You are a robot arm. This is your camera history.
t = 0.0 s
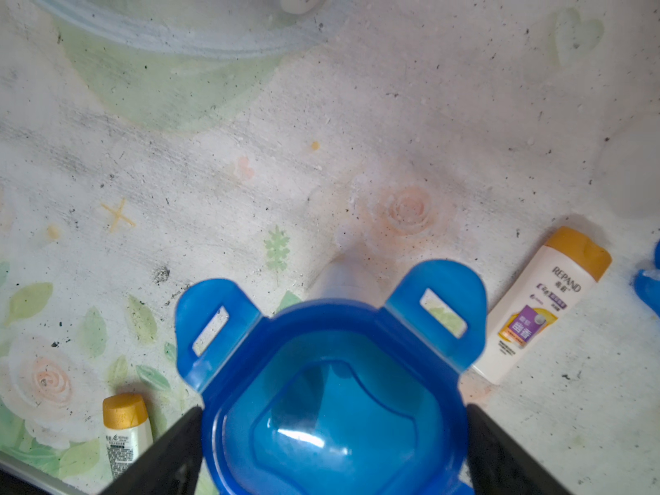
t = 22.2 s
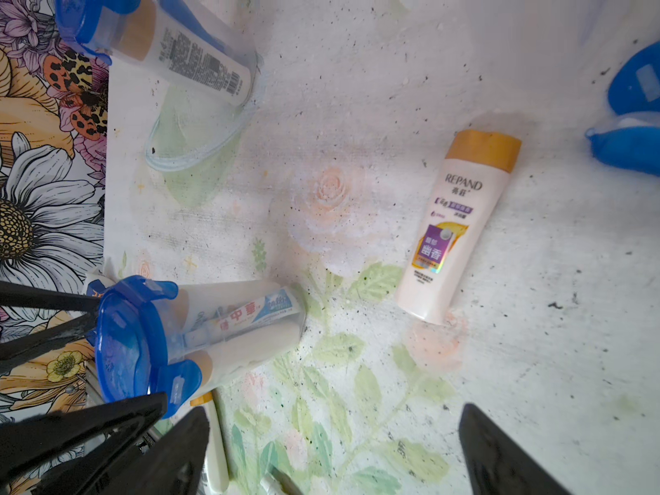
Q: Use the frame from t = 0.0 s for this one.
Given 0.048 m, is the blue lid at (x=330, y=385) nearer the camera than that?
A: No.
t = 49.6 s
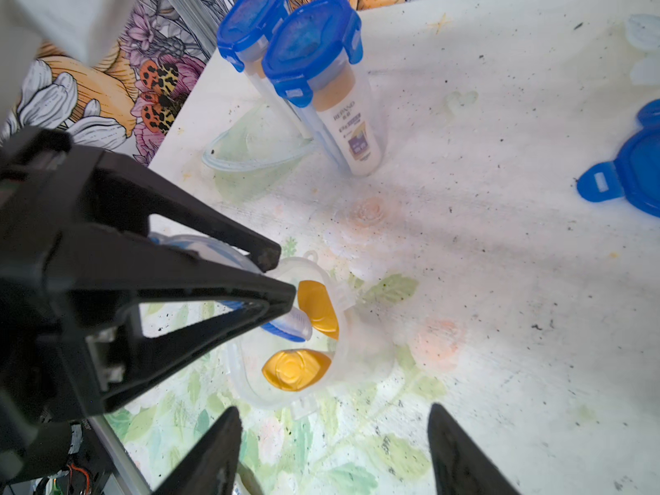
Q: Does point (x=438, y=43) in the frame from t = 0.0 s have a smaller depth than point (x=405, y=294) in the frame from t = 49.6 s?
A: Yes.
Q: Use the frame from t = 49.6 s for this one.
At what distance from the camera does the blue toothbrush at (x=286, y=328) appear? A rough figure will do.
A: ~0.15 m.
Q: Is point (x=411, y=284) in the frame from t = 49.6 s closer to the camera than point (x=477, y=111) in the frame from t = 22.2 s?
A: No.
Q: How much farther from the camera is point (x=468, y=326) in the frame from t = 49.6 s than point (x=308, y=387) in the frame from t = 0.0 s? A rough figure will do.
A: 0.16 m.
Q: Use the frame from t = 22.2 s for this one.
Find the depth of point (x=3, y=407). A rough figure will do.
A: ~0.52 m.
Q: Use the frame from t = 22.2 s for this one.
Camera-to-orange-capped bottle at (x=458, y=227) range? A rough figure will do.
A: ~0.18 m.
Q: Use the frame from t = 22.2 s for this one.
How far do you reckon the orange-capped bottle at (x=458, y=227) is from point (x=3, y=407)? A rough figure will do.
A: ~0.85 m.
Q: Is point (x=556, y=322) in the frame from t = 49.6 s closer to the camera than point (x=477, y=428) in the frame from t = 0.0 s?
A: No.
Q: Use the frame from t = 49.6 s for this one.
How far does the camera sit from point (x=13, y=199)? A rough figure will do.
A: ~0.09 m.
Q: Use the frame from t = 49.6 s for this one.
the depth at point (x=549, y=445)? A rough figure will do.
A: ~0.19 m.
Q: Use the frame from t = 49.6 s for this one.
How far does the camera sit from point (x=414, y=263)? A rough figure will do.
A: ~0.28 m.
